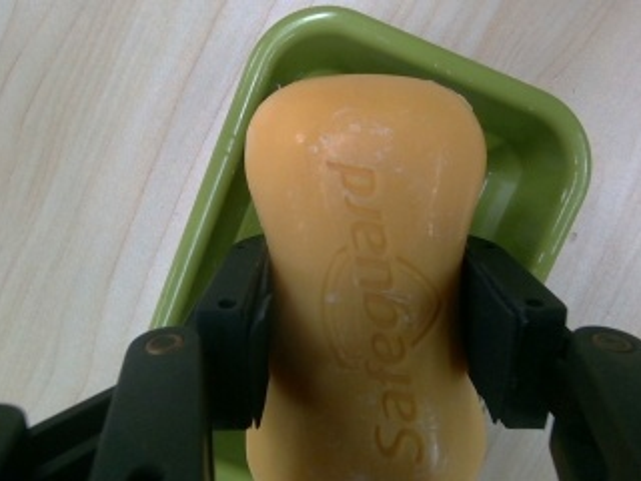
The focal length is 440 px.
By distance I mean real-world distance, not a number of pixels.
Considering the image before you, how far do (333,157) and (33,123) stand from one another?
117mm

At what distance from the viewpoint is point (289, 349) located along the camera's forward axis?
3.33 inches

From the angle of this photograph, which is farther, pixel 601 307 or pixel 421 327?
pixel 601 307

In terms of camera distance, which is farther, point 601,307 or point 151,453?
point 601,307

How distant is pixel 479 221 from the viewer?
137 millimetres

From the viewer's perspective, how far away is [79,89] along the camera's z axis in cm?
13.9

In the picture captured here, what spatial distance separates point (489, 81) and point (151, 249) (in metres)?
0.114

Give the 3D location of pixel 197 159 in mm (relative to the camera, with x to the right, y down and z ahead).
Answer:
(-41, -27, 142)

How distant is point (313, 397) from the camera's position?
0.268 feet

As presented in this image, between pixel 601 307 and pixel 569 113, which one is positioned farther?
pixel 601 307

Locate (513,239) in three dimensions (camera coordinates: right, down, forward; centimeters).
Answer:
(5.5, 0.0, 12.3)

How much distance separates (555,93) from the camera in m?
0.142

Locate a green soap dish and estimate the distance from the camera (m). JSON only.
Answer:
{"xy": [537, 171], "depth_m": 0.119}

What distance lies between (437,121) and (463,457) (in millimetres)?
63

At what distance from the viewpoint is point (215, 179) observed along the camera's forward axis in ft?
0.364

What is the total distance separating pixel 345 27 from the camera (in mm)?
108

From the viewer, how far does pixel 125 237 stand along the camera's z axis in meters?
0.145

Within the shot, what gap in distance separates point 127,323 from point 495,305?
122 millimetres
